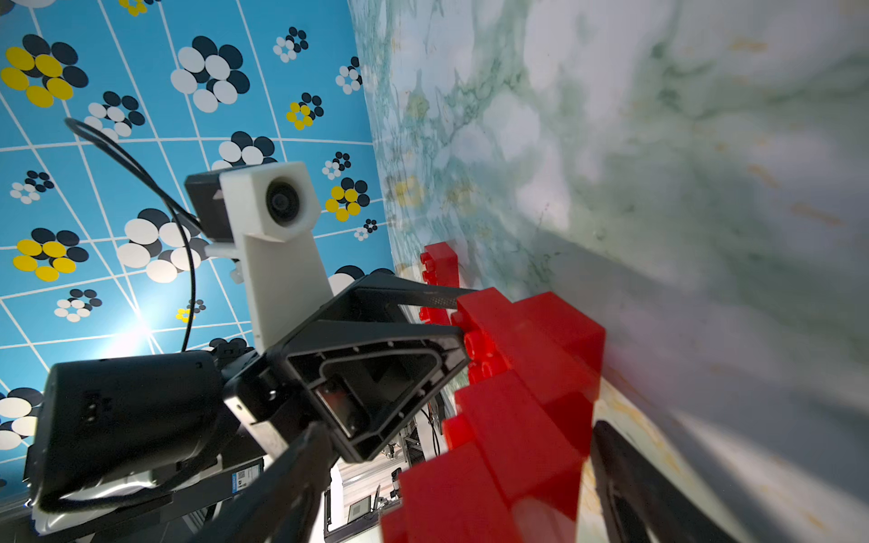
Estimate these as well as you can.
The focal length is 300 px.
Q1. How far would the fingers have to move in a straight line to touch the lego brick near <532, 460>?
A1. About 3.1 centimeters

